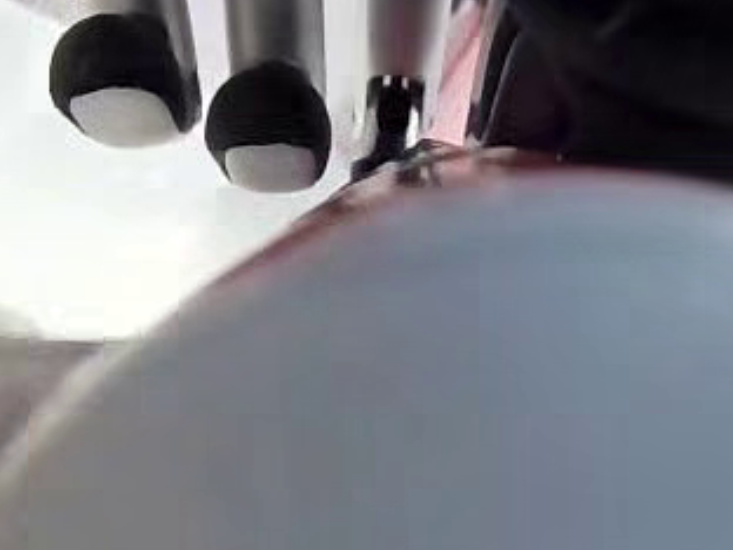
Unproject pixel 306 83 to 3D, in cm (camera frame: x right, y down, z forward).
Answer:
(-1.2, -3.9, 14.0)

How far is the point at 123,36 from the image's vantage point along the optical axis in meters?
0.117

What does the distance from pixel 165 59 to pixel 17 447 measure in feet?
0.232

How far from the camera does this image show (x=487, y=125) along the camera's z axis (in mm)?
96

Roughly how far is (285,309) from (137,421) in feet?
0.047

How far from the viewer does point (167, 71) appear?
0.394 feet

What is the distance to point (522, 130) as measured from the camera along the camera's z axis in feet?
0.205

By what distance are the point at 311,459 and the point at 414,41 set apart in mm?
114

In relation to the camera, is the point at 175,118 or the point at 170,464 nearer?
the point at 170,464

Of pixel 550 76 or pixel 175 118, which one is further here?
pixel 175 118

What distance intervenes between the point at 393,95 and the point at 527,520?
4.77 inches

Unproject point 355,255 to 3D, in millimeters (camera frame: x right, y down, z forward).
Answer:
(-1, -2, 55)

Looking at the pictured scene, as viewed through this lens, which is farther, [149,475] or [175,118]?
[175,118]

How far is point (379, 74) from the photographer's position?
0.513ft

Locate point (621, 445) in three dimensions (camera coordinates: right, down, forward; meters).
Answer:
(0.018, 0.012, 0.052)

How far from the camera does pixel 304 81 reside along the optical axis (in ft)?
0.455

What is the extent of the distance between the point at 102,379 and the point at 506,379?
0.039 metres

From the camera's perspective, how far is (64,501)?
0.070 m

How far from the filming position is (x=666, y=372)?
54 mm

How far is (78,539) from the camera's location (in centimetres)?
5.5
